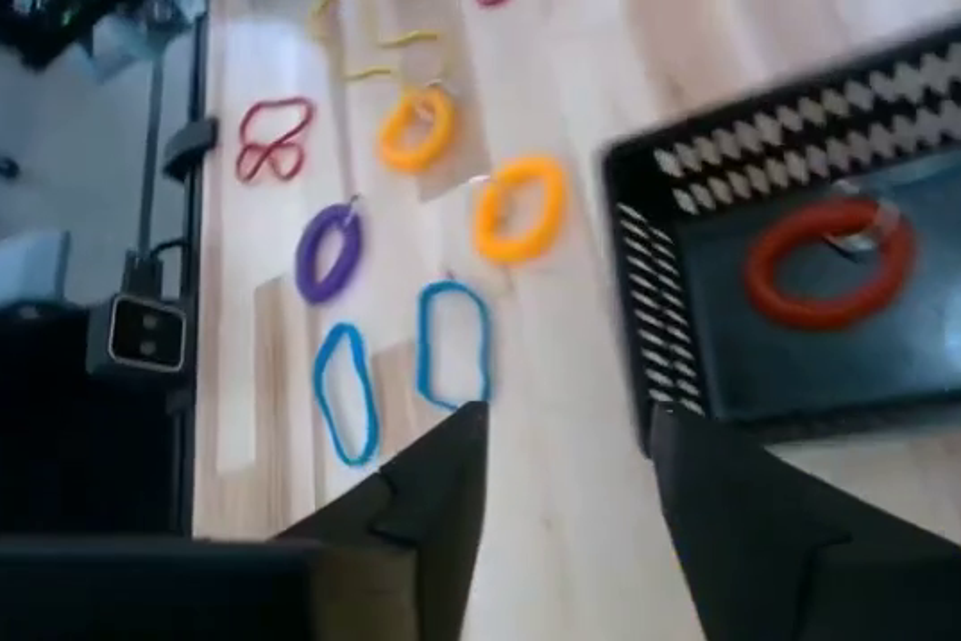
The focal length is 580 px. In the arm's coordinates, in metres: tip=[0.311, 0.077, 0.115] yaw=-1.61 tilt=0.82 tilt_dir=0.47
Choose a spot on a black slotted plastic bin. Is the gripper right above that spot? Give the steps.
Black slotted plastic bin: at (947, 122)
Going straight down, the gripper lands at: (702, 476)
Offset right in the image ≈ 0.094 m
Offset up in the image ≈ 0.109 m
Image right, in the arm's axes = (cos(yaw), sin(yaw)) = (cos(-1.61), sin(-1.61)) = (-0.039, -0.999)
Image up, in the arm's axes = (-sin(yaw), cos(yaw)) = (0.999, -0.039)
Move = offset right × image right + offset up × image up = 0.094 × (-0.039, -0.999) + 0.109 × (0.999, -0.039) = (0.105, -0.098) m
Target = tip + move = (0.311, 0.077) + (0.105, -0.098) = (0.416, -0.021) m
Distance to move = √(0.105² + (-0.098)²) = 0.144 m
Lined up (within 0.02 m)? 0.144 ≥ 0.02, so no
